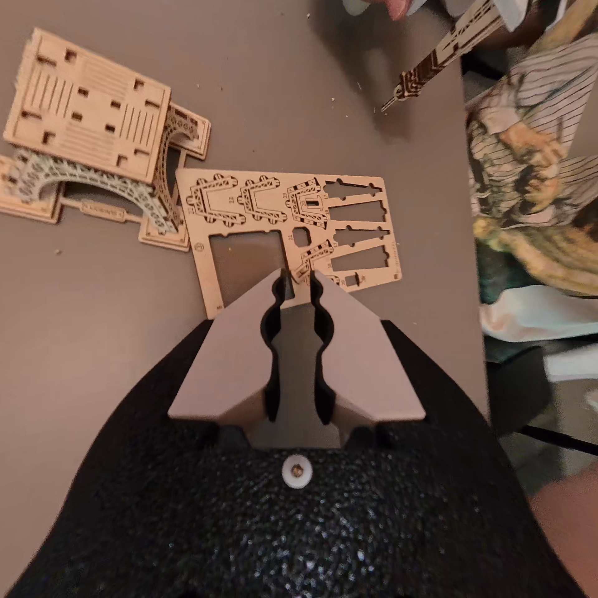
Tell me the distance from the viewpoint to the flat wooden parts sheet at pixel (355, 191).
21.0 centimetres
Tell me the distance from the viewpoint to the point at (250, 8).
17.6 centimetres
Tell me the distance from the viewpoint to the grey worktop at pixel (97, 307).
12.9 centimetres
